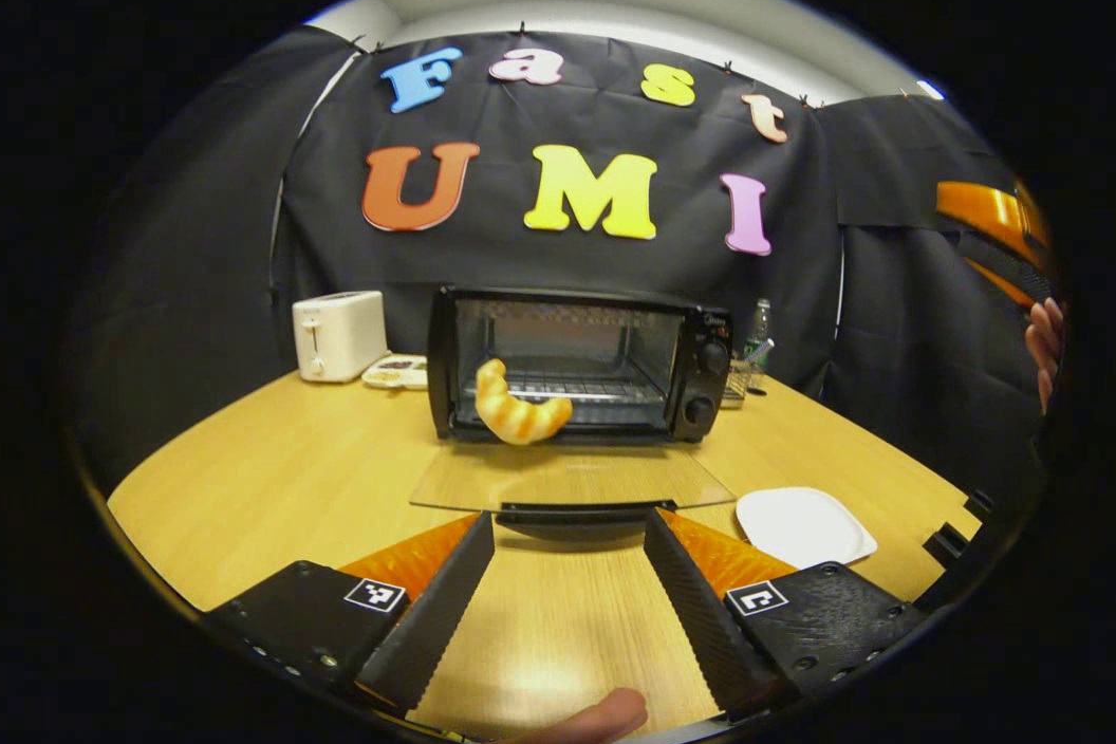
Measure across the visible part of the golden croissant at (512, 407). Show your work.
Real size ~ 9.5 cm
Opposite edges: (475, 386), (556, 432)
Apparent size = sqrt((556 - 475)**2 + (432 - 386)**2) = 93 px
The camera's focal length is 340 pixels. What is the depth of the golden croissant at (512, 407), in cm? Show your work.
Distance from the camera = focal length * real size / apparent size = 340 * 9.5 / 93 = 34.7 cm
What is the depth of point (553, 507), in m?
0.217
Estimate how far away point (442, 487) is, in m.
0.269
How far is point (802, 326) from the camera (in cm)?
84.6
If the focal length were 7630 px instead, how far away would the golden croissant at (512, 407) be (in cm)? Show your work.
Distance from the camera = focal length * real size / apparent size = 7630 * 9.5 / 93 = 779.4 cm
